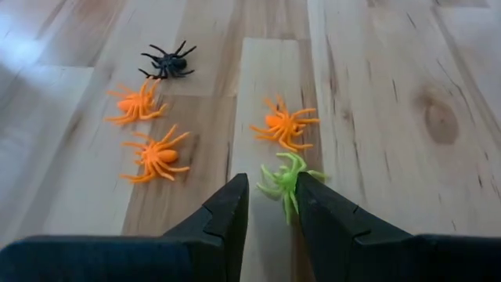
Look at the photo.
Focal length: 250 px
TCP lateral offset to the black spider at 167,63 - left 0.061m
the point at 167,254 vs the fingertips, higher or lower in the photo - lower
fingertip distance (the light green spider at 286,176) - 0.010m
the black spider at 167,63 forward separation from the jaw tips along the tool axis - 0.060m
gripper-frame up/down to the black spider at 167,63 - up 0.048m
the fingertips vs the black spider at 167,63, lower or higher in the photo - lower
